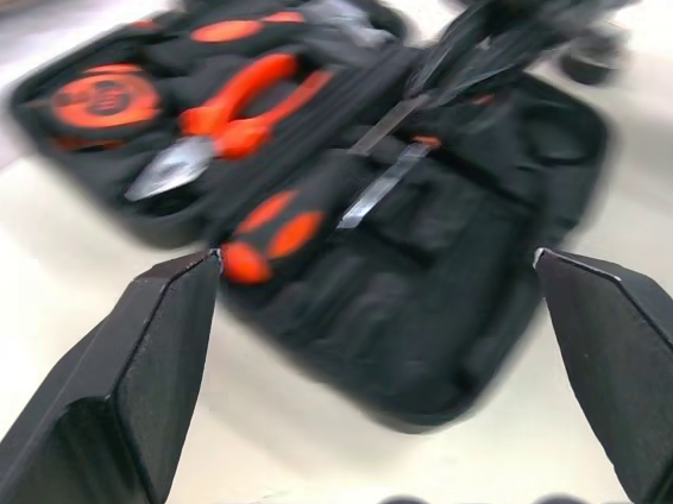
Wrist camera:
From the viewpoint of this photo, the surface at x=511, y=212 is 10.3 in away.
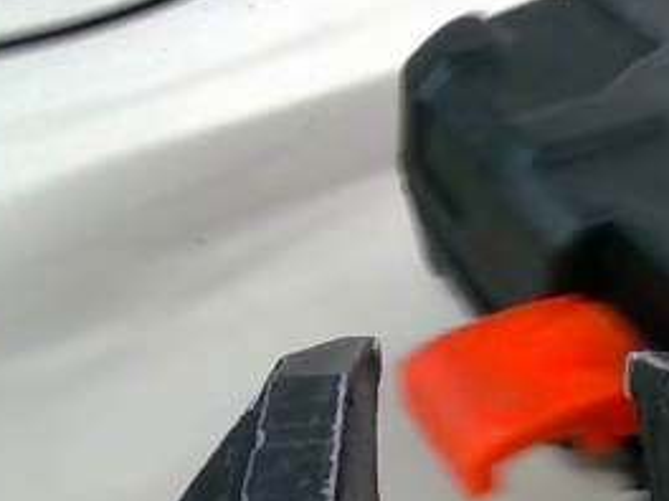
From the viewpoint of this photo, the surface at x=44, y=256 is 12.4 in away.
